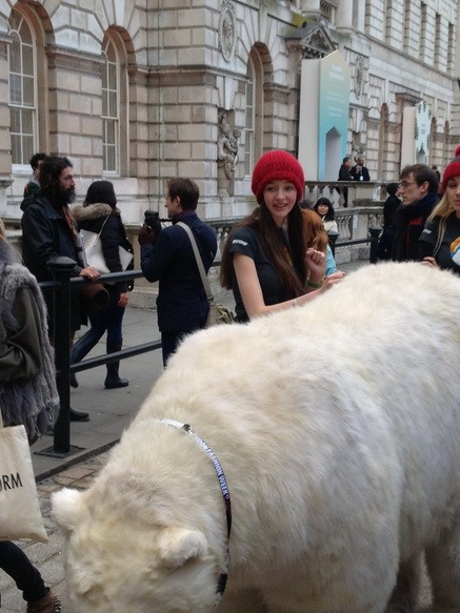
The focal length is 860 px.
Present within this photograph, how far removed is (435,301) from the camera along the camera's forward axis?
3670 millimetres

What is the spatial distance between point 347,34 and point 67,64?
59.8 feet

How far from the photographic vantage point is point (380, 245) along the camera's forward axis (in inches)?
436

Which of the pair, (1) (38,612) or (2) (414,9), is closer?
(1) (38,612)

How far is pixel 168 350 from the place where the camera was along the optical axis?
7.18m

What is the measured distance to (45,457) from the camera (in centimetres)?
642

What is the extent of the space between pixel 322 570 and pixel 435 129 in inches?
1952

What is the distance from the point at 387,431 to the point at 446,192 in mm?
2818

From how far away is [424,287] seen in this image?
3750mm

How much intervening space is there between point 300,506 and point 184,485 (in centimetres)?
39

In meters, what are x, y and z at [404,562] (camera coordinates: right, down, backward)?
(0.71, 1.05, -3.49)

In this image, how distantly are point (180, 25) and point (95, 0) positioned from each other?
2.72 metres

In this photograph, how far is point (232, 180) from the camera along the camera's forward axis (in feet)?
77.8

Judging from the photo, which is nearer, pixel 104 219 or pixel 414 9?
pixel 104 219

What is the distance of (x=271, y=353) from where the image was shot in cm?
290

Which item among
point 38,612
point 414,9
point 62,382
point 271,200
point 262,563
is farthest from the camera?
point 414,9

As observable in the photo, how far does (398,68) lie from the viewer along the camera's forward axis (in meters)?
40.7

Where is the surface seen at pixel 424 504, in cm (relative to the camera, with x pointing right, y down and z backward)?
(73, 74, -322)

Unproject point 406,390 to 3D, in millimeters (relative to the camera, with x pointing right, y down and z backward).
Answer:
(656, 313, -3190)

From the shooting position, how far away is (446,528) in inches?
141

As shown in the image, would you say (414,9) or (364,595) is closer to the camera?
(364,595)

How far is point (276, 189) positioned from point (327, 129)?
2581 centimetres

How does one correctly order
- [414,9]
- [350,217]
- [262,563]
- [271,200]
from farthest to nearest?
[414,9] → [350,217] → [271,200] → [262,563]
